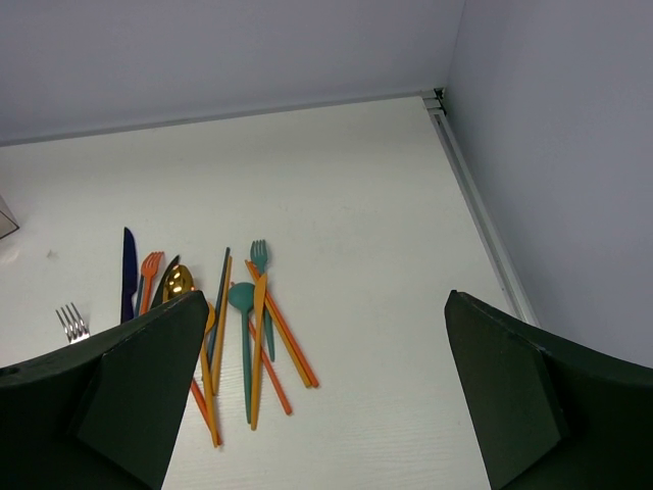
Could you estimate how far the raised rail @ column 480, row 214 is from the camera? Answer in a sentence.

Its depth is about 59.3 centimeters.

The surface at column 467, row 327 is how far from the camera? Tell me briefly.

Roughly 12.5 centimeters from the viewpoint.

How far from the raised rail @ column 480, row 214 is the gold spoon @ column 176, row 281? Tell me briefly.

Estimated: 43.6 centimeters.

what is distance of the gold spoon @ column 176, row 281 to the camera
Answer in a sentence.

It's roughly 50.7 centimeters from the lens.

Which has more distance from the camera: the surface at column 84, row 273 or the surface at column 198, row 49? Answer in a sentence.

The surface at column 198, row 49 is further away.

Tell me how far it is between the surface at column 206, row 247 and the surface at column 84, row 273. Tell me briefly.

About 17.2 centimeters apart.

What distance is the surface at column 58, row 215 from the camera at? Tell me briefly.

61.6 centimeters, roughly.

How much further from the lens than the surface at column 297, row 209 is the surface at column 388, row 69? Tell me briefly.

by 12.2 centimeters

